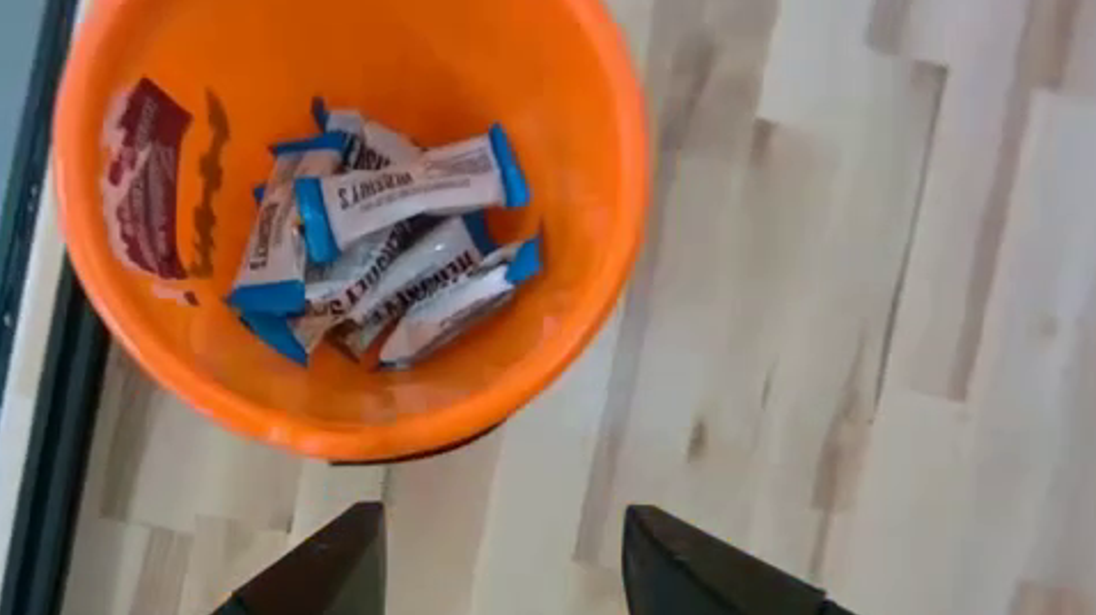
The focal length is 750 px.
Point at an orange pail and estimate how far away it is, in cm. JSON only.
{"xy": [200, 65], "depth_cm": 24.7}
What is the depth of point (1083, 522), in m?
0.364
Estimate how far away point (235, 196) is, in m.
0.306
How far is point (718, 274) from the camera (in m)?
0.352
